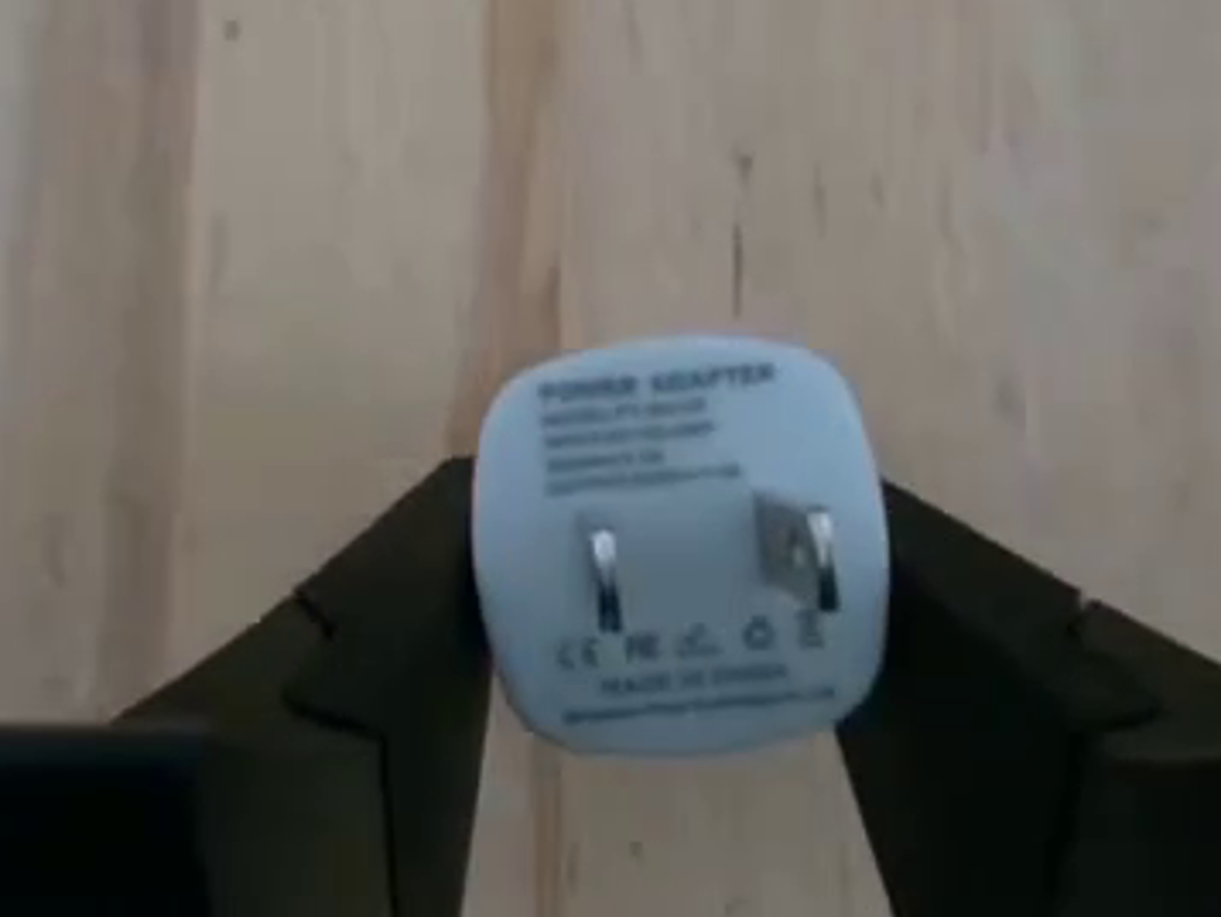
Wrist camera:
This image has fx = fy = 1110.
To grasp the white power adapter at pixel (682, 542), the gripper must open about 0.030 meters.
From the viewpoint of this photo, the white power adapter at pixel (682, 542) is 0.082 meters away.
